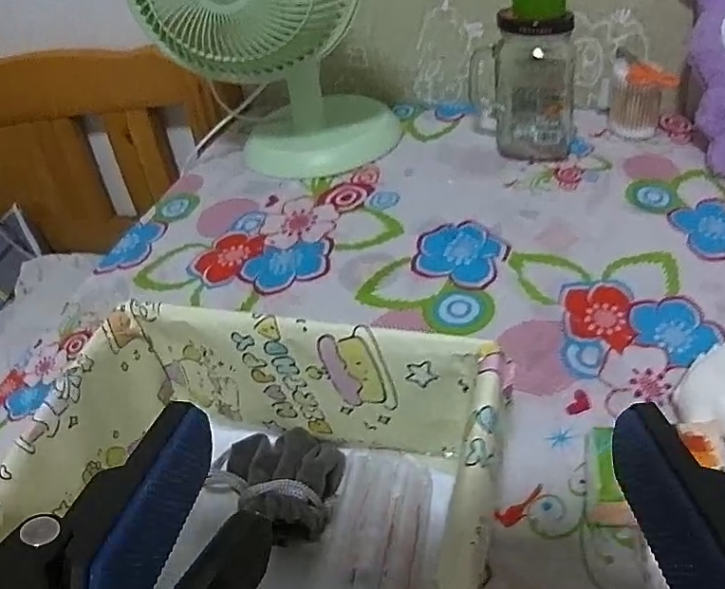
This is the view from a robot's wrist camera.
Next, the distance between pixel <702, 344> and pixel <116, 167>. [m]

They're about 0.84 m apart.

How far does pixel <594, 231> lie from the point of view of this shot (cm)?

Roughly 44 cm from the viewpoint.

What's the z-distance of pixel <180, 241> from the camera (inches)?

Depth: 20 in.

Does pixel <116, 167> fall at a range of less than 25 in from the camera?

no

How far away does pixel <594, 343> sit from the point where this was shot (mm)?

351 mm or so.

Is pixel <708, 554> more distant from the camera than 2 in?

yes

